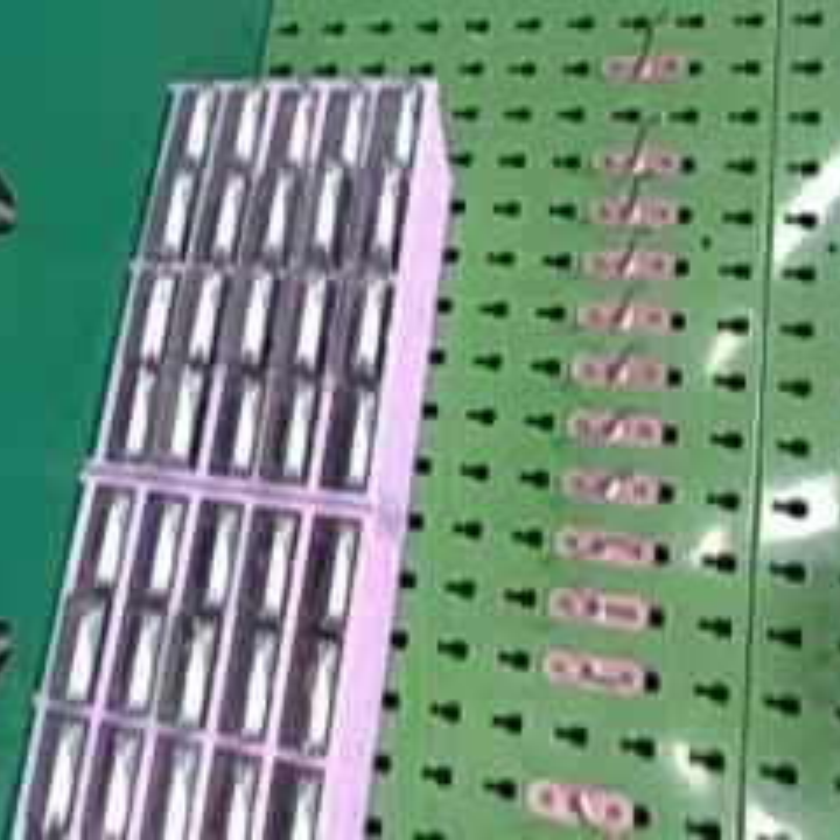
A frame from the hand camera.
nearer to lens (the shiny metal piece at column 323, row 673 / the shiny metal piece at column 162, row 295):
shiny metal piece at column 323, row 673
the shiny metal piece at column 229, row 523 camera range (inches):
21
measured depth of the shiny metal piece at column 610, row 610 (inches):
24
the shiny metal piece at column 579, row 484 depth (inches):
25
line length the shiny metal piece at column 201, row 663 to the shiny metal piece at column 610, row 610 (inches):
13
